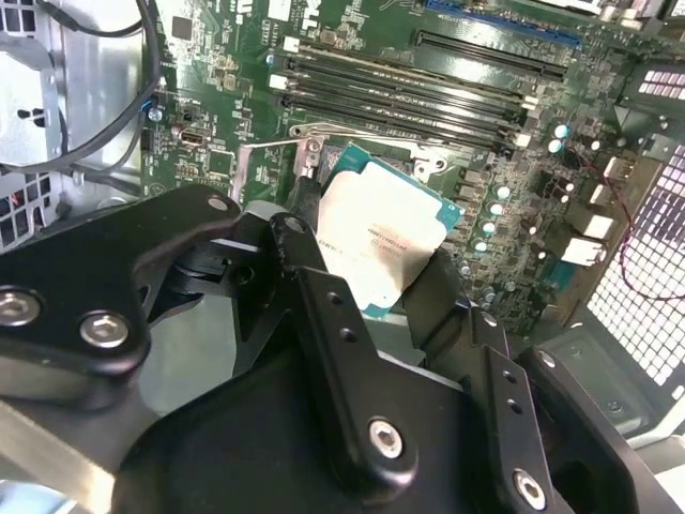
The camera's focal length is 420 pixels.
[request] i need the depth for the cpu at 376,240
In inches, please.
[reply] That's 5.6 in.
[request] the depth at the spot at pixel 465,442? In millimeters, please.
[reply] It's roughly 78 mm from the lens.
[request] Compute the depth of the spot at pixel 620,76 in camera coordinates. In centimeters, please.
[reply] About 25.5 cm.
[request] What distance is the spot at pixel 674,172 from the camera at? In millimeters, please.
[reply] About 234 mm from the camera.
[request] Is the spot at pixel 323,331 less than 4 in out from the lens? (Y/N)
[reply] Y
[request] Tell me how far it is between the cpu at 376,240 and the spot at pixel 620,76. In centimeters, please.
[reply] Looks like 22.0 cm.
